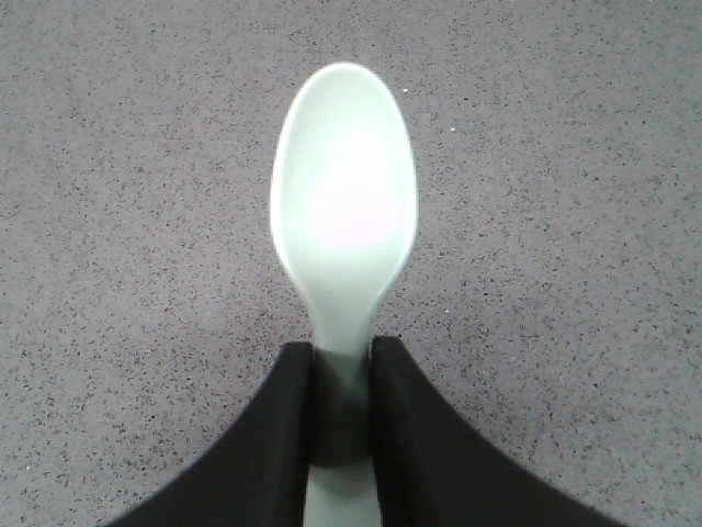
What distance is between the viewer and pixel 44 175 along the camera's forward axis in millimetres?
429

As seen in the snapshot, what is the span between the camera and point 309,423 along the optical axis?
109 millimetres

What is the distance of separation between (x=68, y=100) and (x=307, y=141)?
1.367 ft

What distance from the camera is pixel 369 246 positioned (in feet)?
0.381

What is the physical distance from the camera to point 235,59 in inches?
18.38

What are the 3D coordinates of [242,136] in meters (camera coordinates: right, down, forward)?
(-0.076, -0.082, 0.434)

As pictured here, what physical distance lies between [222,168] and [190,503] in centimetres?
37.7

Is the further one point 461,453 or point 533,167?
point 533,167

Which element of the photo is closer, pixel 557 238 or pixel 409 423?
pixel 409 423

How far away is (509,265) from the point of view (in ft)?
1.239

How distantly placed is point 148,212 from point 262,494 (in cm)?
37.4

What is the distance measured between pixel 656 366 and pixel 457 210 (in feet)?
0.527

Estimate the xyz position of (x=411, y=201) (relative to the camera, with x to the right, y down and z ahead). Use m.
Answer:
(0.016, -0.008, 0.121)

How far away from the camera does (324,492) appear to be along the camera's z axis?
116mm

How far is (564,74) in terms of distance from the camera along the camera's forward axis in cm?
44.2

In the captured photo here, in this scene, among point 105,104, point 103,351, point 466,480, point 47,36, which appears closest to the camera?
point 466,480

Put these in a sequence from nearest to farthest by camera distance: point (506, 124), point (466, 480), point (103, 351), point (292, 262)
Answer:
point (466, 480) < point (292, 262) < point (103, 351) < point (506, 124)

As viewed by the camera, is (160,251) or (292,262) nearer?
(292,262)

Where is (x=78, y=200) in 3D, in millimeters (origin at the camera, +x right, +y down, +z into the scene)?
(-199, -29, 418)

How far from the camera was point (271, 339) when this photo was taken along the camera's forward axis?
36.5 cm

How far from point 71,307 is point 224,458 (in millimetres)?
353

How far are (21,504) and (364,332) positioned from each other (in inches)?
12.86

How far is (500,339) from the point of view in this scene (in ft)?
1.171
